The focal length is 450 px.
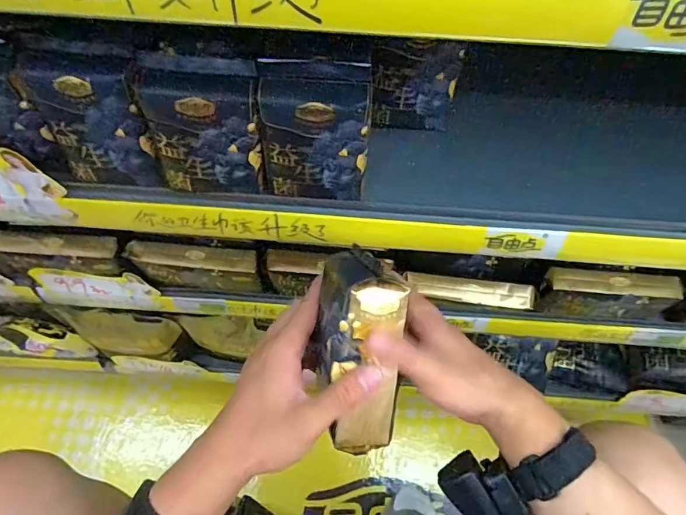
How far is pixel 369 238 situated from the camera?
469 mm

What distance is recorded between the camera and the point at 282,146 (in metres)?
0.382

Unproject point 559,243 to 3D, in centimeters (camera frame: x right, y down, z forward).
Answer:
(21.7, -1.4, 45.5)

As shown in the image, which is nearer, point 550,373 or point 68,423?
point 550,373

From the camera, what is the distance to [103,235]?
58.2 cm

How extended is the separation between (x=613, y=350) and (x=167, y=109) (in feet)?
2.702

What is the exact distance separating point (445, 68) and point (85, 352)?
0.783 m

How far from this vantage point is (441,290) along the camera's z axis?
57.9 cm

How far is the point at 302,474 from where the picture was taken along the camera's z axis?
921 mm

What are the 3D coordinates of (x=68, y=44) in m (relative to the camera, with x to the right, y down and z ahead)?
(-0.207, -0.161, 0.342)

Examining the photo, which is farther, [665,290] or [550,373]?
[550,373]

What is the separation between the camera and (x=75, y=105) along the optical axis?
1.210 feet

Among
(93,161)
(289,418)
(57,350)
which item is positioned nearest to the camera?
(289,418)

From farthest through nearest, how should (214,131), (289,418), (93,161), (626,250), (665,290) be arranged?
1. (665,290)
2. (626,250)
3. (93,161)
4. (214,131)
5. (289,418)

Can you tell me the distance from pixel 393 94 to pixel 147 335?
1.829ft

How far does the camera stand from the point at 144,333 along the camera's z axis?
74.6cm

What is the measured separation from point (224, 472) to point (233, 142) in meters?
0.250

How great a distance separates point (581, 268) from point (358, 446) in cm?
41.4

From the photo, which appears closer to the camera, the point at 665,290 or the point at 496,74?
the point at 496,74

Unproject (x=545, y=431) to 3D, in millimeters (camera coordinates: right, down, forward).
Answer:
(137, 117, 307)

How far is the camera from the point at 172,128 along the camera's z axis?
1.207 ft

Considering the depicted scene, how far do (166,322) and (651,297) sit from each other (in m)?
0.698

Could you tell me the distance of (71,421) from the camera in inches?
37.32
